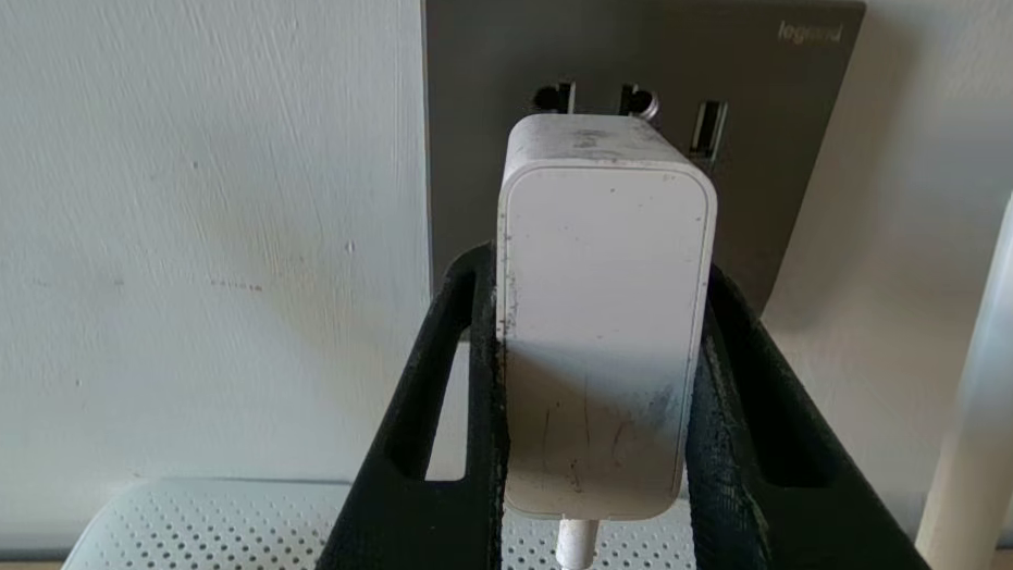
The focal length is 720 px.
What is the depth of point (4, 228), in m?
0.174
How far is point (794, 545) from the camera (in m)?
0.069
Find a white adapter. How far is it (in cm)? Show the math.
Position in the image: (607, 202)
Edges: (496, 310), (701, 324)
Apparent size = √((701 − 496)² + (324 − 310)²) = 205 px
Physical size ≈ 2.7 cm
Depth = focal length × physical size / apparent size = 720 × 2.7 / 205 = 9.5 cm
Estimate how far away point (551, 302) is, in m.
0.095
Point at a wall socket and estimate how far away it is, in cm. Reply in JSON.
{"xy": [714, 61], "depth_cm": 14.6}
